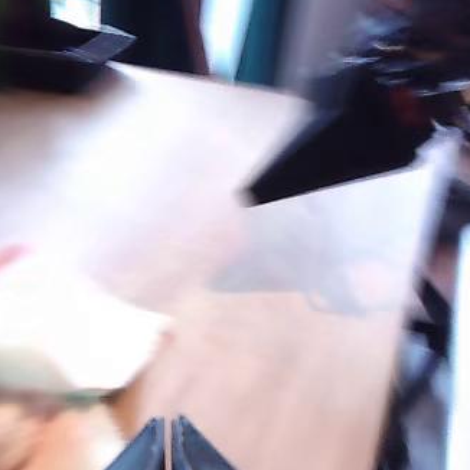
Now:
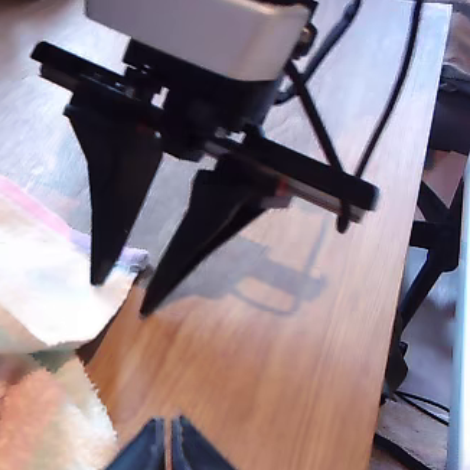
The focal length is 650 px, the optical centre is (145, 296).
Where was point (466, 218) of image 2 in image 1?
[458, 300]
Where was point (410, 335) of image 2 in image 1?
[413, 425]
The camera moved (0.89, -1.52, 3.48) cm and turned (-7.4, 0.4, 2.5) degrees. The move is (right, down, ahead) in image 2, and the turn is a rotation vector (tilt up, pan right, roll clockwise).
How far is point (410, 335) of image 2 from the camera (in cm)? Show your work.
In image 1: (413, 425)
Lens distortion: small
Without the rotation = (413, 425) rotated by (7.4, -0.4, -2.5) degrees = (407, 328)
Shift in y = 328 - 335 = -7 px, too small to triangulate
Depth ≈ 139.5 cm
